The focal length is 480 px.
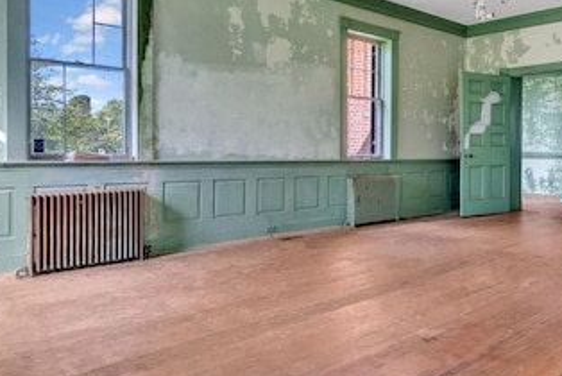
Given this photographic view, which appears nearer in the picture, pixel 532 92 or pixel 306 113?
pixel 306 113

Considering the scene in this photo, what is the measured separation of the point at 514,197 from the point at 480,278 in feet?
13.9

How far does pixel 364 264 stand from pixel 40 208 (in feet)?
8.59

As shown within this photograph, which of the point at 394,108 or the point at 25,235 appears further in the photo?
the point at 394,108

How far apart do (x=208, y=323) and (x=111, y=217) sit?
6.36 feet

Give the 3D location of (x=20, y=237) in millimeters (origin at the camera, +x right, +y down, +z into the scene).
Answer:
(-1967, 353, 4403)

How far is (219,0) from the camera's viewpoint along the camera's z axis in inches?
200

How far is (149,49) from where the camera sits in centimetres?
475

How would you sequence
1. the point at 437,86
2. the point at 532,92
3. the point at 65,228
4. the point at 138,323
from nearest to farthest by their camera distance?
the point at 138,323 < the point at 65,228 < the point at 437,86 < the point at 532,92

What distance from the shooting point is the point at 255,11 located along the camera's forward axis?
208 inches

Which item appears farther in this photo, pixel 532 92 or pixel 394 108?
pixel 532 92

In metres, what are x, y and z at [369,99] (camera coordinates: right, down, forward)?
(1.27, -1.25, 6.44)

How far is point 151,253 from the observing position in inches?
193

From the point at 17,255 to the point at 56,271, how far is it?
0.31 meters

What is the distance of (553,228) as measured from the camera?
17.7 feet

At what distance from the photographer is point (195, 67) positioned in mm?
5008

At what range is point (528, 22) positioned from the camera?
629 cm

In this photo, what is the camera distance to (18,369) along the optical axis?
2.60 m

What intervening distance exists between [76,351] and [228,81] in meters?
3.15

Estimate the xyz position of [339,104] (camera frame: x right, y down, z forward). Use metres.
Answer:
(0.78, -1.07, 5.95)

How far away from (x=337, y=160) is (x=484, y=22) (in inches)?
134

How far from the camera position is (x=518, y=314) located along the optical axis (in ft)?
8.90

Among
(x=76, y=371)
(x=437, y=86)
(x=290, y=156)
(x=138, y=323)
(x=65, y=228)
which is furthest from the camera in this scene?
(x=437, y=86)
